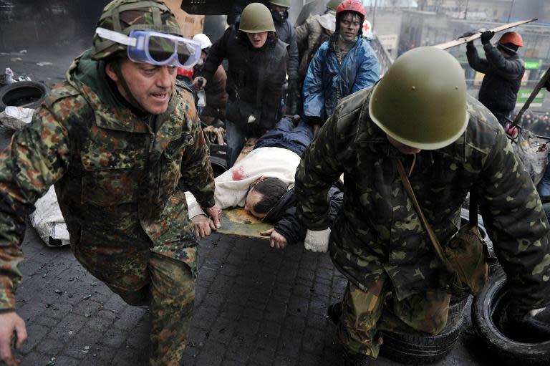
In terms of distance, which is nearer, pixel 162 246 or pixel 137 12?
pixel 137 12

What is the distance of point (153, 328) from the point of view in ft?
8.07

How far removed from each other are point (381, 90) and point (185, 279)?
4.91 feet

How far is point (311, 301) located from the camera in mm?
3549

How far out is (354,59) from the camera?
4441 mm

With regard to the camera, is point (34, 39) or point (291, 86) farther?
point (34, 39)

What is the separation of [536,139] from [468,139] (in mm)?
3986

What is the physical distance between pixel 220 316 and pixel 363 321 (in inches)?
49.9

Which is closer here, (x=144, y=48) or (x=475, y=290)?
(x=144, y=48)

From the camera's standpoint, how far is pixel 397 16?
3453 centimetres

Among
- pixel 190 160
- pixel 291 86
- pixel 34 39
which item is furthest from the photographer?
pixel 34 39

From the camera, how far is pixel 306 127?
15.4 feet

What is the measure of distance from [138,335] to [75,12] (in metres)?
9.90

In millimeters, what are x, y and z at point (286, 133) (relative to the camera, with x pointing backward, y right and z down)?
(-4461, 118, -525)

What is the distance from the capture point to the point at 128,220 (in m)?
2.28

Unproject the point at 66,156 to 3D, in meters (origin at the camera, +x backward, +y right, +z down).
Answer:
(-1.89, -0.94, -0.12)

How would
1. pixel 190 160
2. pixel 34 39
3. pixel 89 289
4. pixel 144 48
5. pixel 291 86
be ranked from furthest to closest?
1. pixel 34 39
2. pixel 291 86
3. pixel 89 289
4. pixel 190 160
5. pixel 144 48

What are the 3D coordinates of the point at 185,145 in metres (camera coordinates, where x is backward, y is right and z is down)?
(-2.36, -0.50, -0.21)

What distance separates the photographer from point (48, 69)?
9281 millimetres

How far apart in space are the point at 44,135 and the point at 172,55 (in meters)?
0.66

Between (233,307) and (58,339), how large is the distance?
128 cm

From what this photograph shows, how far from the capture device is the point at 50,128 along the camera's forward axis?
1.82 metres

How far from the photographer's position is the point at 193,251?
8.25ft
